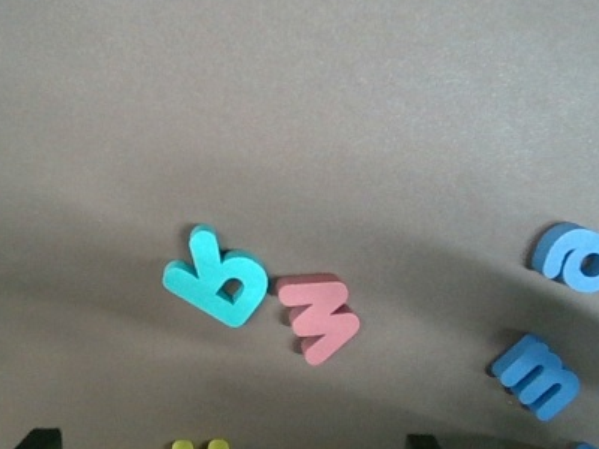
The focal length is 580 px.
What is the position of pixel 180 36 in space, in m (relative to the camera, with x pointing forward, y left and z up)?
(0.182, 0.038, 0.059)

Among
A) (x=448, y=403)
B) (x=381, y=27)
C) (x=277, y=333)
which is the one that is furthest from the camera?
(x=448, y=403)

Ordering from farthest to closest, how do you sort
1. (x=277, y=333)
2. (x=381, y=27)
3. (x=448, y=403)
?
(x=448, y=403)
(x=277, y=333)
(x=381, y=27)

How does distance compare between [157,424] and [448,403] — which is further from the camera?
[448,403]

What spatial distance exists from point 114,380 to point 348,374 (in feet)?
0.300

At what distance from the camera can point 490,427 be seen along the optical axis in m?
0.257

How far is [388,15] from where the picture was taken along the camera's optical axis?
19.4cm

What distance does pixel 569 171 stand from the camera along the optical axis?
22.5 cm

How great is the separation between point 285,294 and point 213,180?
0.158 feet

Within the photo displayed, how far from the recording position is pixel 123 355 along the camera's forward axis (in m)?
0.212

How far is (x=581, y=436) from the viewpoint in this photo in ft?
0.882

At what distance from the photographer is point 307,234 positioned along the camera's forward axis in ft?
0.693

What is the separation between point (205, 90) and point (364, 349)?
0.384 ft

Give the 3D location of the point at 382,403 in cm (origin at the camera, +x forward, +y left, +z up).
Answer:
(24.2, -3.4, -7.5)

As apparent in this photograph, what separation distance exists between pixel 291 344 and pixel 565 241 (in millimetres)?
112

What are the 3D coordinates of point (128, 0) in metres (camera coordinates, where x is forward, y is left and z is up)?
(0.176, 0.052, 0.068)

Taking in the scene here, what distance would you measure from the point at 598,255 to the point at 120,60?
0.625 ft

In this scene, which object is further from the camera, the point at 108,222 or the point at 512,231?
the point at 512,231

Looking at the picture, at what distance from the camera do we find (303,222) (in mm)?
210

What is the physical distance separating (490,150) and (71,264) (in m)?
0.155

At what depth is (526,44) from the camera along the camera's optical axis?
0.206 m

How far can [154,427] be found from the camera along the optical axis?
22.4 cm

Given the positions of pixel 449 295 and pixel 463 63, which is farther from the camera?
pixel 449 295
